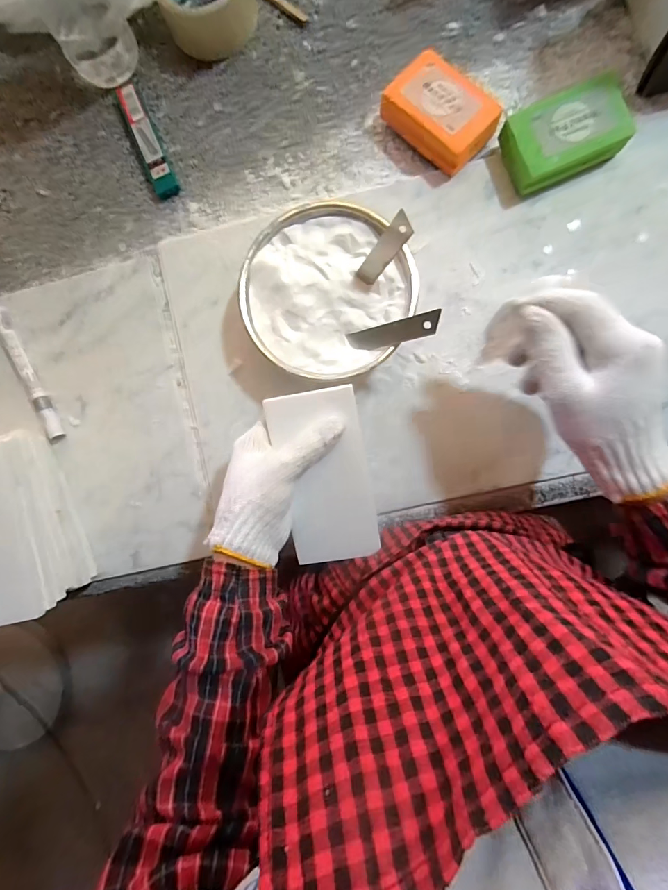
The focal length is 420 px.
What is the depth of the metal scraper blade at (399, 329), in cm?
34.0
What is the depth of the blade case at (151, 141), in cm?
42.2
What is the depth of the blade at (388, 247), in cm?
33.0
